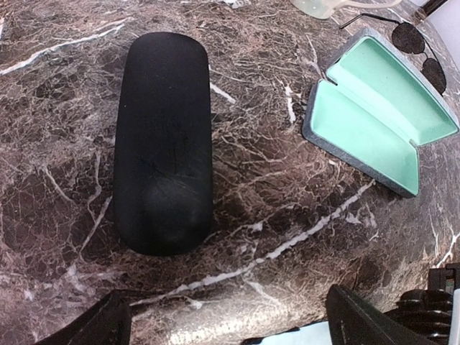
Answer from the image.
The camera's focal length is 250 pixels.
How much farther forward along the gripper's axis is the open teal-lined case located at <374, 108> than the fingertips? About 6.6 in
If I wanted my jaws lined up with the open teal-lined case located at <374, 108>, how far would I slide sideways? 6.1 in to the right
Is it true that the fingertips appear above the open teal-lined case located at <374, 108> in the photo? No
